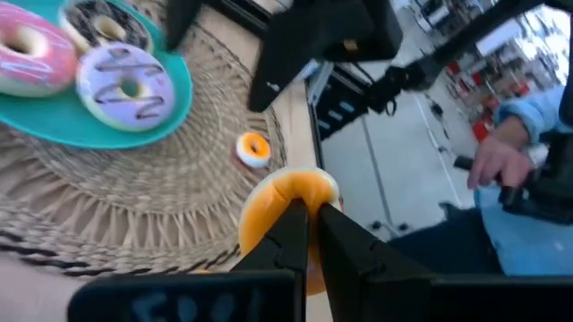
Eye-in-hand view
In camera coordinates, the dark brown donut at <103, 28> has a depth of 0.30 m.
In camera coordinates, the small orange donut at <254, 155> has a depth of 0.39 m.
In camera coordinates, the lilac donut at <126, 82> has a depth of 0.28 m.
In camera coordinates, the pink donut at <27, 57> has a depth of 0.24 m.
In camera coordinates, the green plate at <54, 126> has a depth of 0.25 m.
In camera coordinates, the point at <33, 174> has a depth of 0.24 m.
The real-world distance between the lilac donut at <126, 82> and the point at <60, 186> is approximately 0.11 m.
The distance from the camera to the point at <358, 288> is 0.06 m.
